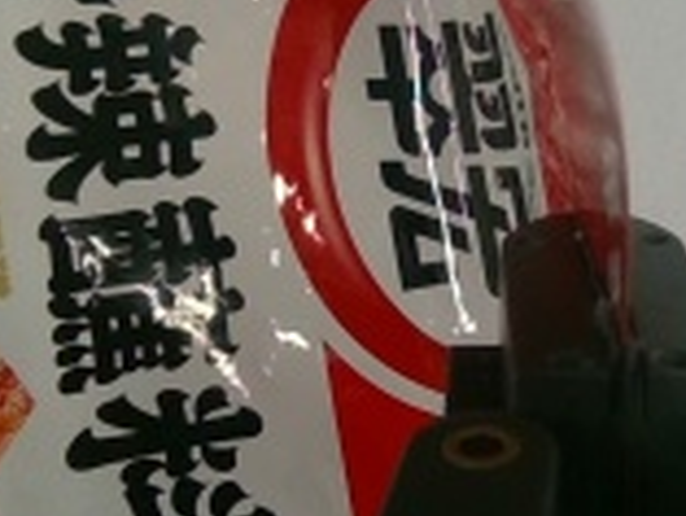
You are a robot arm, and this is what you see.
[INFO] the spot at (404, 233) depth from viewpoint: 14.3 cm
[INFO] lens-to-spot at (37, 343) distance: 14.6 cm
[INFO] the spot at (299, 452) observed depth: 14.4 cm
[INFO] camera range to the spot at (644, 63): 14.3 cm
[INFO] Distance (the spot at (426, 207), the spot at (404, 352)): 2.2 cm
